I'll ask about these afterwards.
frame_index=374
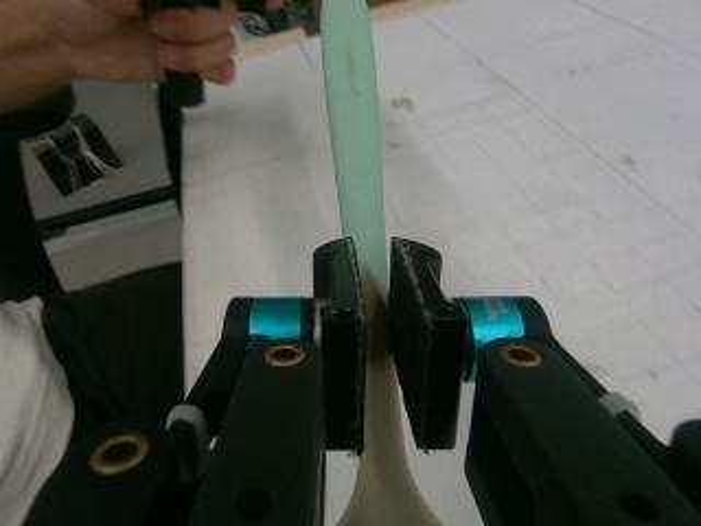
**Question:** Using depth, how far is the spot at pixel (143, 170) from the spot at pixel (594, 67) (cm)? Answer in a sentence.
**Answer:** The direct distance between the spot at pixel (143, 170) and the spot at pixel (594, 67) works out to 146.1 centimeters.

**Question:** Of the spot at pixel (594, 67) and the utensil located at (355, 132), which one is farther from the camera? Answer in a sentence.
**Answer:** Between the spot at pixel (594, 67) and the utensil located at (355, 132), the one that lies farther from the camera is the spot at pixel (594, 67).

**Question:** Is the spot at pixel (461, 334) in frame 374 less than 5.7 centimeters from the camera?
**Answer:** no

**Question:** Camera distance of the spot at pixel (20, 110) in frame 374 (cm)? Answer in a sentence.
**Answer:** From where the picture was taken, the spot at pixel (20, 110) in frame 374 is about 35.1 centimeters away.

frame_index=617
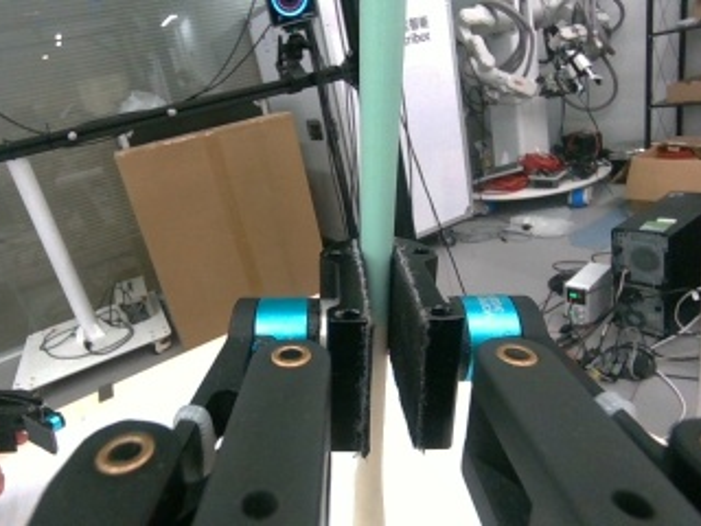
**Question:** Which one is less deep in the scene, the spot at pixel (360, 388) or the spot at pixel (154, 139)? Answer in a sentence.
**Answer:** Looking at the spot at pixel (360, 388) and the spot at pixel (154, 139), what sits nearer the lens is the spot at pixel (360, 388).

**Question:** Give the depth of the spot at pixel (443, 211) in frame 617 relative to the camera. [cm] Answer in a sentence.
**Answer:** Seen from the camera, the spot at pixel (443, 211) in frame 617 lies at a depth of 258.2 centimeters.

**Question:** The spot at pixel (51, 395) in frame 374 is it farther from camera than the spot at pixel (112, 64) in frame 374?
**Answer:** no

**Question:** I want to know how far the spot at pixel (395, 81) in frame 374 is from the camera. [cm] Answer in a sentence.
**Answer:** In camera coordinates, the spot at pixel (395, 81) in frame 374 has a depth of 38.9 centimeters.

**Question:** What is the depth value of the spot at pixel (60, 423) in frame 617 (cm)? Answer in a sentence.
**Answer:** The spot at pixel (60, 423) in frame 617 appears at a camera distance of 37.7 centimeters.

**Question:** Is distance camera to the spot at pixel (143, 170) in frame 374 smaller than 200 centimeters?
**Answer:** yes

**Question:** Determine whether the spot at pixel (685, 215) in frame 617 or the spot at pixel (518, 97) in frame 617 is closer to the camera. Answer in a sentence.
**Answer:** For the spot at pixel (685, 215) in frame 617 versus the spot at pixel (518, 97) in frame 617, closer to the camera is the spot at pixel (685, 215) in frame 617.

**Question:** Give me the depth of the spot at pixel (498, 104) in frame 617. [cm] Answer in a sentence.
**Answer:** The camera sees the spot at pixel (498, 104) in frame 617 at a depth of 295.9 centimeters.

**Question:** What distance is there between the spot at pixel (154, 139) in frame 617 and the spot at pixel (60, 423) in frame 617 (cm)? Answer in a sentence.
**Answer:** The distance separating the spot at pixel (154, 139) in frame 617 and the spot at pixel (60, 423) in frame 617 is roughly 185.1 centimeters.

